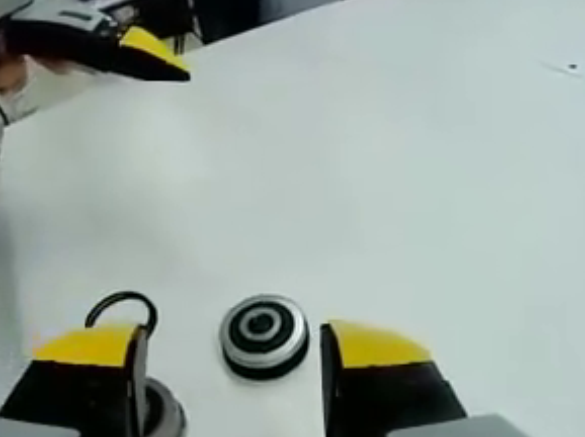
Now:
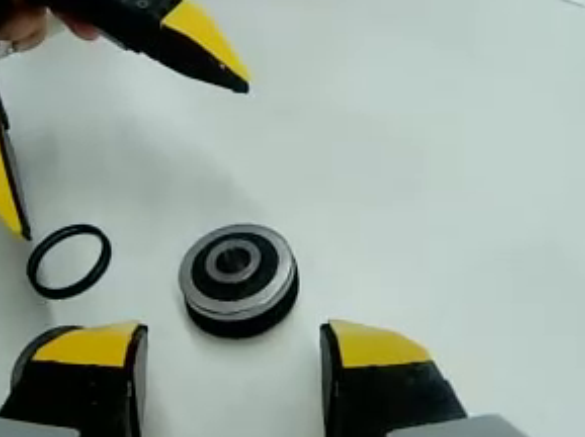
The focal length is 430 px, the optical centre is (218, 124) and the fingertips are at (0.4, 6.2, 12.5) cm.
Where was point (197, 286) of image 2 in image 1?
[232, 341]
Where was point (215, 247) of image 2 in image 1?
[247, 313]
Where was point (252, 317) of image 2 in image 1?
[275, 365]
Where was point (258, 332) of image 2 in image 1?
[279, 375]
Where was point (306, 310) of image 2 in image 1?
[315, 347]
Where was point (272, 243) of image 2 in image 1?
[290, 310]
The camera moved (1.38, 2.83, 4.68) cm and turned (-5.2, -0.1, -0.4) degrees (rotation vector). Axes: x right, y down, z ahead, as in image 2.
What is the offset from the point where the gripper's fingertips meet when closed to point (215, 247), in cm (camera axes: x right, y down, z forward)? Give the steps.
Match in image 1: (247, 313)
Lens distortion: large, but it mostly cancels out here
Without the rotation = (247, 313) rotated by (5.2, 0.1, 0.4) degrees = (246, 268)
Shift in x = 246 - 215 = 31 px
Pixels from centre = 246 - 218 = 28 px
Depth = (focal length × move right - pixels from centre × move ahead) / shift = (430 × 1.38 - 28 × 4.68) / 31 = (593.4 - 131.04) / 31 = 462.36 / 31 = 14.9 cm
Right of the camera = (x - centre x) × depth / focal length = (215 - 218) × 14.9 / 430 = -0.1 cm
Down from the camera = (y - centre y) × depth / focal length = (247 - 124) × 14.9 / 430 = 4.3 cm
Offset = (right, down, depth) - fingertips = (-0.1, 4.3, 14.9) - (0.4, 6.2, 12.5) = (-0.5, -1.9, 2.4) cm
Would the fingertips close on that exact spot? no
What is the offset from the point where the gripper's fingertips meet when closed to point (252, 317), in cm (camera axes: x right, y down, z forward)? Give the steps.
Match in image 1: (275, 365)
Lens distortion: too large to triangulate
Depth by eye ≈ 13.4 cm
Right of the camera ≈ 1.1 cm
Down from the camera ≈ 6.5 cm
Offset = (right, down, depth) - fingertips = (1.1, 6.5, 13.4) - (0.4, 6.2, 12.5) = (0.7, 0.3, 0.9) cm
Would the fingertips close on that exact spot? maybe
